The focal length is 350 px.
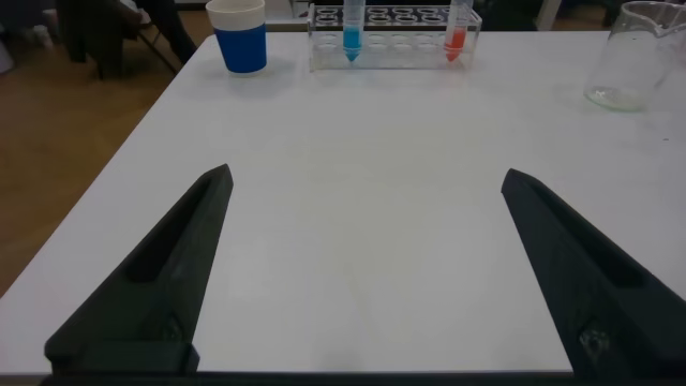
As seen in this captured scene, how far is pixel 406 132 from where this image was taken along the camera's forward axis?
0.400 metres

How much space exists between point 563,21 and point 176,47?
2.904 meters

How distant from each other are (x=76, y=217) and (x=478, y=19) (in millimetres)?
525

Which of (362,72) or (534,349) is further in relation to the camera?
(362,72)

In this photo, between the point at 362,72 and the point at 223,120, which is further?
the point at 362,72

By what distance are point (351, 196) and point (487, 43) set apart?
444mm

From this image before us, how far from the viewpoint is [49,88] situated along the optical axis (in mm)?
2000

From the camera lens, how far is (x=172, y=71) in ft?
6.896

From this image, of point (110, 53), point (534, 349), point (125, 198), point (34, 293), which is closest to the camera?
point (534, 349)

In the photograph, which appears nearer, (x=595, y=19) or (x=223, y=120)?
(x=223, y=120)

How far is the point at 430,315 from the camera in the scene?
0.791 feet

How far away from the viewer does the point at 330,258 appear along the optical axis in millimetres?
275

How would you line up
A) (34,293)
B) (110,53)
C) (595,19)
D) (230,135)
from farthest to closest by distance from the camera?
(595,19), (110,53), (230,135), (34,293)

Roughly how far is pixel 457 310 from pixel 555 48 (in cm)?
54.3

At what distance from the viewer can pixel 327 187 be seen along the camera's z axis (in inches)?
13.13

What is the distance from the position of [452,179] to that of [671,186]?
212mm

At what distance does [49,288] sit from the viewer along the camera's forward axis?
255 millimetres

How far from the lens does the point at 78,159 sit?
5.030 ft

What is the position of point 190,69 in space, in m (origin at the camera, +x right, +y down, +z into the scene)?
(-0.220, -0.184, 0.516)

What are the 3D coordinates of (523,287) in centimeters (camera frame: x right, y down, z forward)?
(13.9, 7.2, 25.6)

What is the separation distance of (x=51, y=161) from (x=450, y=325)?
6.141 feet

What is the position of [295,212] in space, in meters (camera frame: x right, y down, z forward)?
(-0.037, 0.019, 0.310)

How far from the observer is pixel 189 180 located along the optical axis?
13.38 inches
